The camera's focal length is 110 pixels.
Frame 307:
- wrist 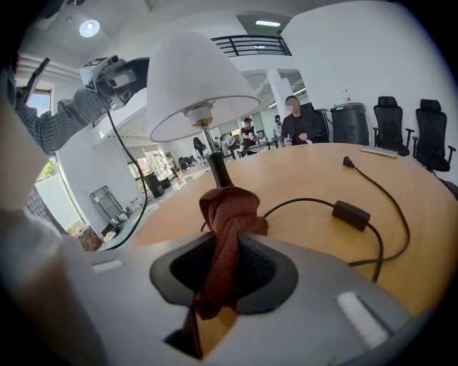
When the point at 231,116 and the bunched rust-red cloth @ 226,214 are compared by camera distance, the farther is the point at 231,116.
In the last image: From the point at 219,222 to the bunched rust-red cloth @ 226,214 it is 0.01 meters.
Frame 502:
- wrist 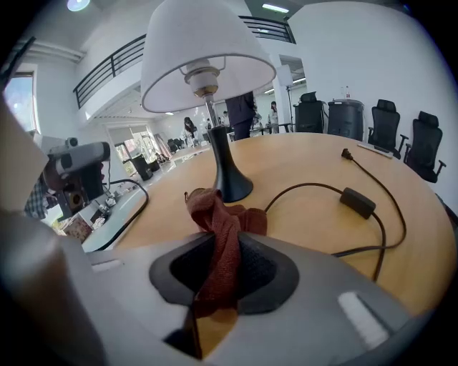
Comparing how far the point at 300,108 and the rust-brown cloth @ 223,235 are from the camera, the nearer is the rust-brown cloth @ 223,235.
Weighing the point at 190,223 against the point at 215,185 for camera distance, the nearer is the point at 190,223.
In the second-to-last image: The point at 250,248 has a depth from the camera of 0.07 meters.
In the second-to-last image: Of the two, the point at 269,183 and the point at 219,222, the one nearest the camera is the point at 219,222.
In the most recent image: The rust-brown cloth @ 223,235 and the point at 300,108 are 1.98 meters apart.
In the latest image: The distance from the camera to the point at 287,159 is 0.30 meters.
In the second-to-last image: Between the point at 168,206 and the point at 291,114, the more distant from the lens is the point at 291,114.
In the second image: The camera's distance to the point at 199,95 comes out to 0.15 meters.
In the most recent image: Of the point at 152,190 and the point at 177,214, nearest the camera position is the point at 177,214.
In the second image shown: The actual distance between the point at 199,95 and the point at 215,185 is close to 0.18 meters.
